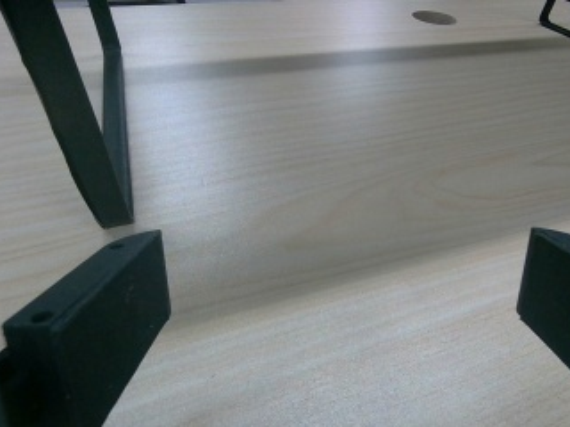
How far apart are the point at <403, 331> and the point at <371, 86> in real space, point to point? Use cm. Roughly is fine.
Around 22 centimetres, point to point.
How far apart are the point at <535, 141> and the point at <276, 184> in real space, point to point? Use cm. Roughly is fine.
Around 19 centimetres, point to point.
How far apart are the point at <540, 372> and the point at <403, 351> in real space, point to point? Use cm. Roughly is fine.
Around 5 centimetres, point to point.
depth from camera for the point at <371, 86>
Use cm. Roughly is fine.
About 31 centimetres.
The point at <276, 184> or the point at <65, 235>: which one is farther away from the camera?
The point at <276, 184>, I'd say.
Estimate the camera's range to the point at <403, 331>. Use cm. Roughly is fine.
Roughly 15 centimetres from the viewpoint.
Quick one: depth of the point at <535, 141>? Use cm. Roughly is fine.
26 centimetres or so.
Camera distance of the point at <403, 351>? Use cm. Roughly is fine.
14 centimetres from the camera.
